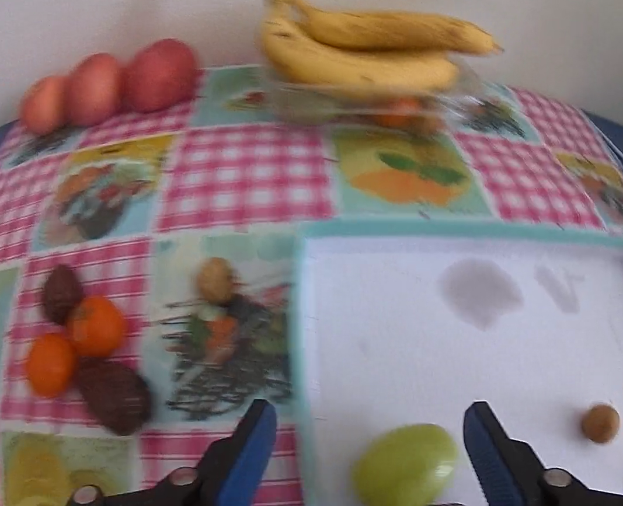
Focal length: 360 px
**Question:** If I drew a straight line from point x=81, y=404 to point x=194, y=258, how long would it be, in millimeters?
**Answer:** ~115 millimetres

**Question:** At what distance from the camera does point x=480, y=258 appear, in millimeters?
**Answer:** ~220 millimetres

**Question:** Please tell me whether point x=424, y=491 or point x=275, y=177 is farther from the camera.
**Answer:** point x=275, y=177

